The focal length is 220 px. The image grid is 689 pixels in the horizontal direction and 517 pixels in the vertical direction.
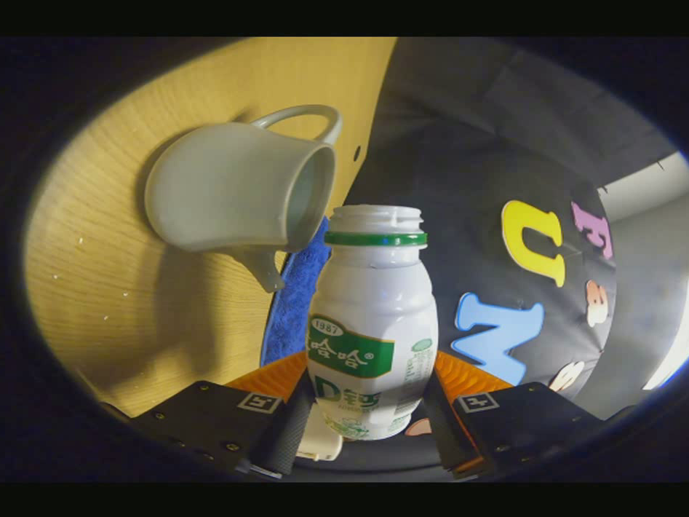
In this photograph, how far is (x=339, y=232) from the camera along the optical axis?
3.46 inches

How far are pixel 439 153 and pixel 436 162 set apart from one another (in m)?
0.047

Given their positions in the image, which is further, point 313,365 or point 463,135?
point 463,135

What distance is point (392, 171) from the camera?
2.053 ft

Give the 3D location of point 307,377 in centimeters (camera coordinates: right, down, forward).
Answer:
(-2.2, 7.5, 10.6)

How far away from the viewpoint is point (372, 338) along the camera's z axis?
77 mm

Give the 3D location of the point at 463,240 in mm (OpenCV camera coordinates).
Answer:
(328, -63, 548)

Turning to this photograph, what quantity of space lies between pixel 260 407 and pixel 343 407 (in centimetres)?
5.0

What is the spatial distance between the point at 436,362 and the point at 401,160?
2.200 ft

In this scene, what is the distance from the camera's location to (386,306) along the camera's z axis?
0.079m

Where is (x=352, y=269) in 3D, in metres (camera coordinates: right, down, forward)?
(0.003, 0.005, 0.085)

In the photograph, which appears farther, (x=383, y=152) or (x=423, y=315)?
(x=383, y=152)

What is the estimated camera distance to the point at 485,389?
0.069 metres

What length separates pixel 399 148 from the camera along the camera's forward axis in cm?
60.5

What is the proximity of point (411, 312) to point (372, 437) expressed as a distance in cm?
10.7

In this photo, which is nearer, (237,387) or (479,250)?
(237,387)

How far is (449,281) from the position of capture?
1.780 ft

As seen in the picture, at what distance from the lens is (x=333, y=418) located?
3.87 inches

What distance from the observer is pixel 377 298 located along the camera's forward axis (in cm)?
8.0

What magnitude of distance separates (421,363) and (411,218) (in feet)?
0.245

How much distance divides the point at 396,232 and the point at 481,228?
24.06 inches
